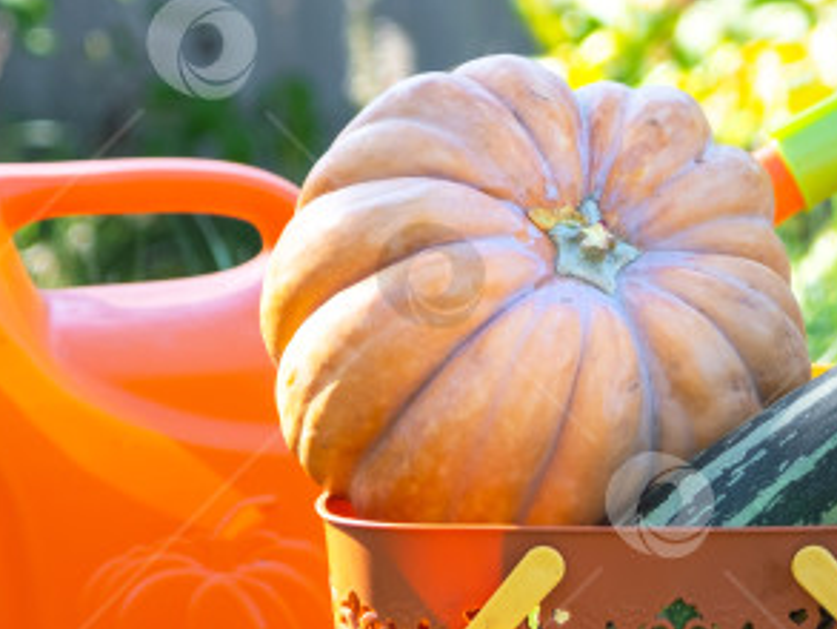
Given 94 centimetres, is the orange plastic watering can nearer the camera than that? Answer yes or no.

No.

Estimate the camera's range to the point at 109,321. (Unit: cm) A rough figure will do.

142

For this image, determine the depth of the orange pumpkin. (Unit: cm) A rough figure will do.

126

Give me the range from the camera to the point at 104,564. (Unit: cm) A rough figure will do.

138

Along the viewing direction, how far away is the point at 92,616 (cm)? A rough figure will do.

138

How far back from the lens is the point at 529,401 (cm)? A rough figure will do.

124

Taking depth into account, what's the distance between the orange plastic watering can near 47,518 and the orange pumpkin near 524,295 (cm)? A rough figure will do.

26

